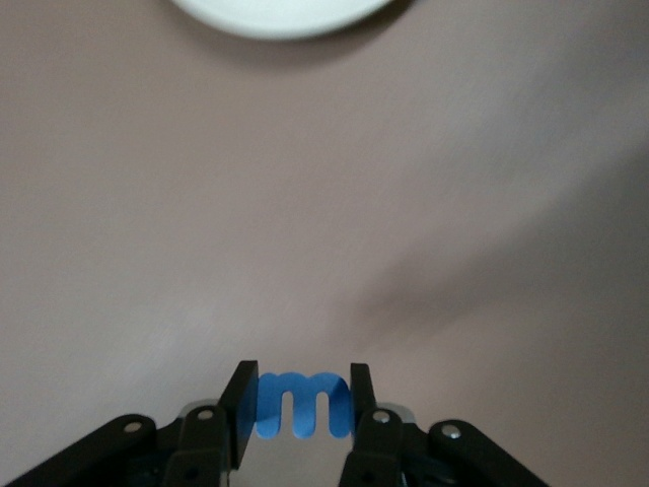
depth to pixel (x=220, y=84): 24.7 centimetres.
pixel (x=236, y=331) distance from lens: 24.7 centimetres.
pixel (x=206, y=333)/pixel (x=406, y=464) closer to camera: Pixel (x=406, y=464).
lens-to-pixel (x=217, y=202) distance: 24.8 centimetres.
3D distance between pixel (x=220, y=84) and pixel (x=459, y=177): 15.8 centimetres.
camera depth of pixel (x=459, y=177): 22.9 centimetres.
